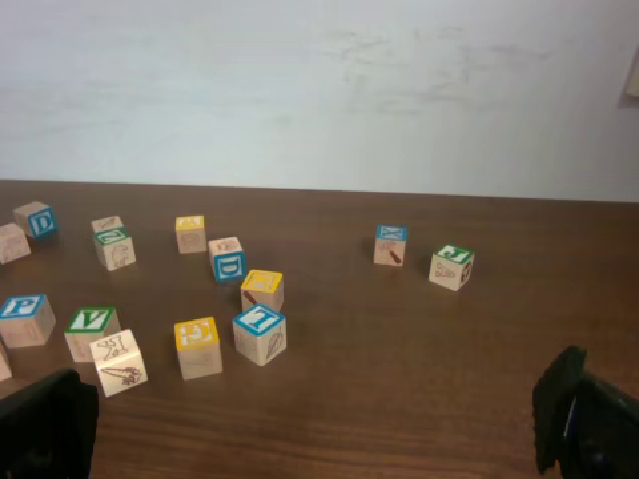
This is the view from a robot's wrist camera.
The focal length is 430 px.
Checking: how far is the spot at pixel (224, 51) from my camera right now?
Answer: 558 mm
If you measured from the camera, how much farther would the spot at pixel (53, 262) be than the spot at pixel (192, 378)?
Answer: 136 mm
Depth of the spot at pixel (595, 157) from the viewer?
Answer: 605 mm
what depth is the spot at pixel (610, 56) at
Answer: 541 mm
